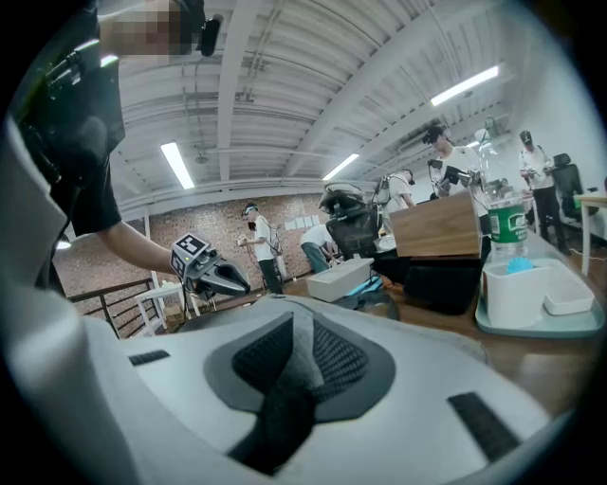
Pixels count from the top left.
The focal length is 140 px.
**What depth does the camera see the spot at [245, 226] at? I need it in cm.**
324.2

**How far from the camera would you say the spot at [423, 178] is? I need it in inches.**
153.7

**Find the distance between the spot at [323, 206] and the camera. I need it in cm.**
130.9

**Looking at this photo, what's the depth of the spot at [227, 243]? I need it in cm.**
301.5

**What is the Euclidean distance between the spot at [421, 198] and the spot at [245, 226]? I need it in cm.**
580.0

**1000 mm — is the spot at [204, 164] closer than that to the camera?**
no

